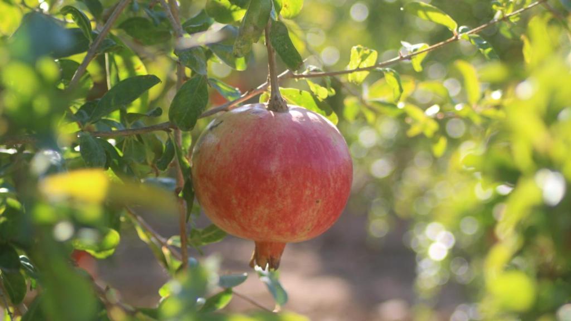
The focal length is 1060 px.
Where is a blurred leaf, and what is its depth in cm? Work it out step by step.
Location: (122, 95)
Edge pixels: (88, 117), (154, 75)
Size in the image = sqrt((154 - 88)**2 + (117 - 75)**2) = 78 px
Real size ~ 4.2 cm
Distance = focal length * real size / size in the image = 1060 * 4.2 / 78 = 57.1 cm
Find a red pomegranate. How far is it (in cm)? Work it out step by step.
Location: (272, 176)
Edge pixels: (192, 163), (349, 190)
Size in the image = sqrt((349 - 192)**2 + (190 - 163)**2) = 159 px
Real size ~ 8.5 cm
Distance = focal length * real size / size in the image = 1060 * 8.5 / 159 = 56.7 cm
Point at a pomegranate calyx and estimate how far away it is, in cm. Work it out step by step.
Location: (267, 254)
Edge pixels: (250, 263), (285, 246)
Size in the image = sqrt((285 - 250)**2 + (263 - 246)**2) = 39 px
Real size ~ 2.3 cm
Distance = focal length * real size / size in the image = 1060 * 2.3 / 39 = 62.5 cm
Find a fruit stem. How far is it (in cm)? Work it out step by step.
Location: (274, 83)
Edge pixels: (270, 19), (278, 111)
Size in the image = sqrt((278 - 270)**2 + (111 - 19)**2) = 92 px
Real size ~ 5.2 cm
Distance = focal length * real size / size in the image = 1060 * 5.2 / 92 = 59.9 cm
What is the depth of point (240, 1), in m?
0.578
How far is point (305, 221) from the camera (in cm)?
57.6
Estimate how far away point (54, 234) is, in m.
0.407
